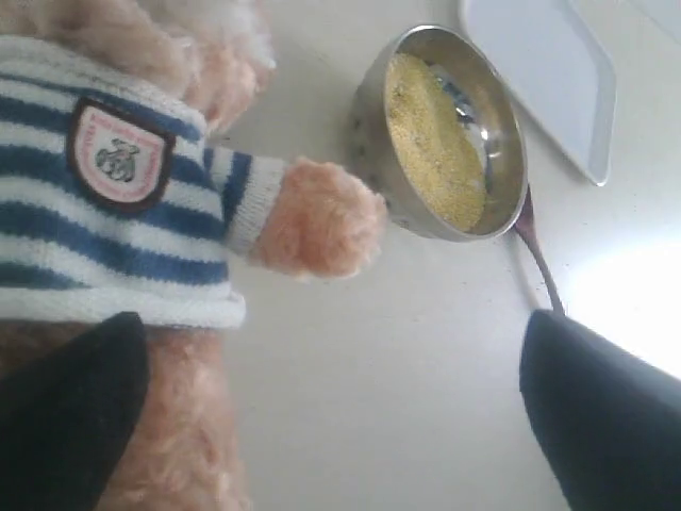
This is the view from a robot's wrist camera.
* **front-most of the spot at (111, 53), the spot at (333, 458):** The spot at (111, 53).
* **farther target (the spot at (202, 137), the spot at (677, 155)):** The spot at (677, 155).
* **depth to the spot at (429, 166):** 334 millimetres.
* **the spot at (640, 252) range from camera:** 614 millimetres.
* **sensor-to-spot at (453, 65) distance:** 358 millimetres.
